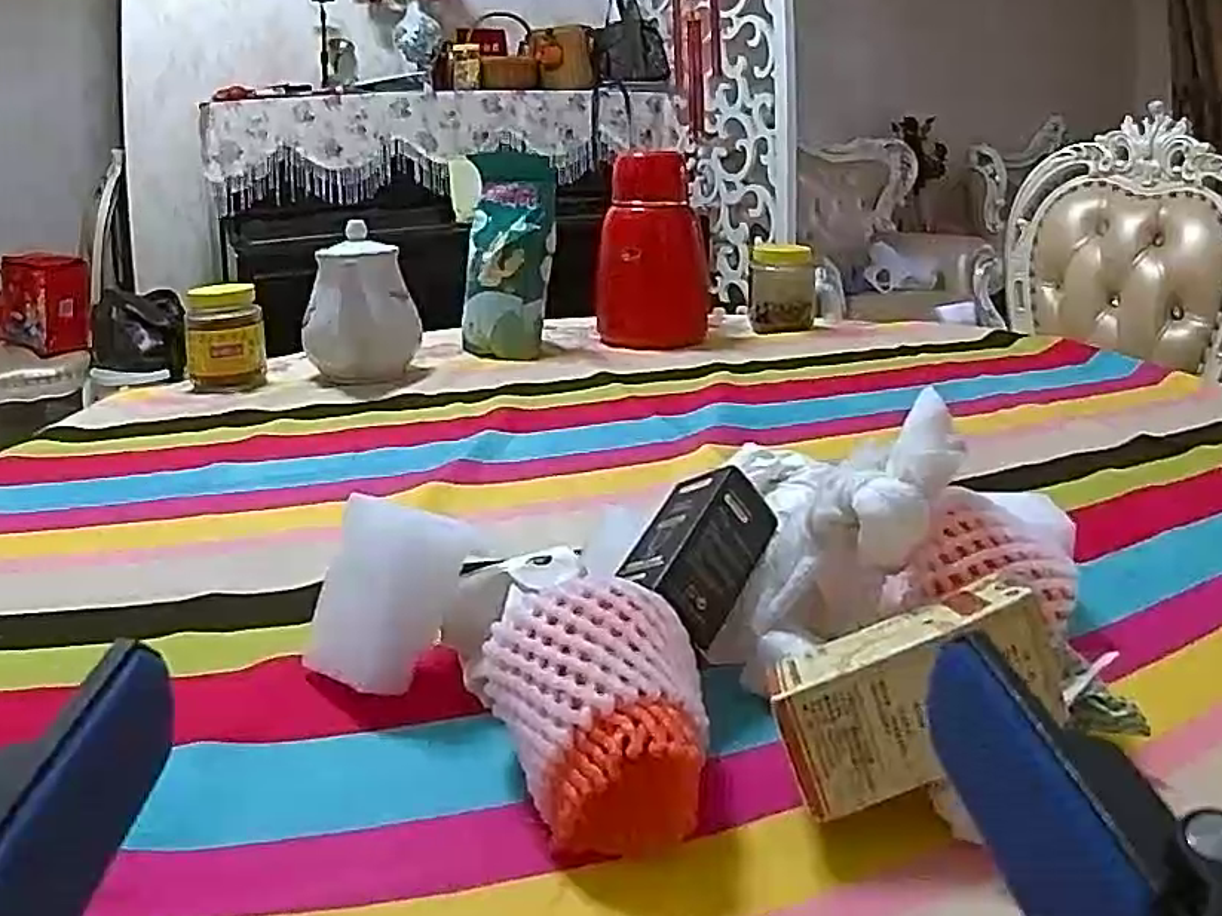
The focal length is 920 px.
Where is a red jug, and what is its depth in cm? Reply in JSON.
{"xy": [649, 247], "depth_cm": 107.1}
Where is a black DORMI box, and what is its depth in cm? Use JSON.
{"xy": [707, 536], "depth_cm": 38.8}
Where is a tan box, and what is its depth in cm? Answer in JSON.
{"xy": [848, 702], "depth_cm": 28.1}
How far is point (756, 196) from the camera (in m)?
2.780
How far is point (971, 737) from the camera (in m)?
0.098
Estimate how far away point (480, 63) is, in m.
2.802
